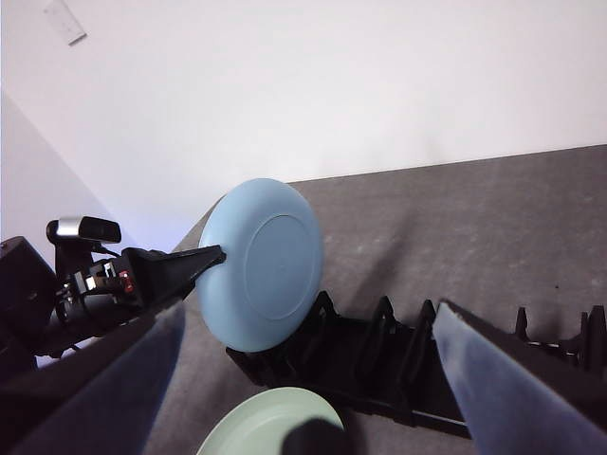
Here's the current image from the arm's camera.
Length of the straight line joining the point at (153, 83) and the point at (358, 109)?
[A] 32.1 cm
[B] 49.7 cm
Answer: B
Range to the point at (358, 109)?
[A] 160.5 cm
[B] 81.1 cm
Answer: B
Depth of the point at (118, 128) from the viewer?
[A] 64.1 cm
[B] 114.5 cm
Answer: B
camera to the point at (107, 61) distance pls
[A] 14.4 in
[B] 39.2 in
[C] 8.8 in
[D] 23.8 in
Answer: B
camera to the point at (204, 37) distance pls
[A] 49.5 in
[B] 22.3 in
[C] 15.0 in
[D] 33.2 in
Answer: D
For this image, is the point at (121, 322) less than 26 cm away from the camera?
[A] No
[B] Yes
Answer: A
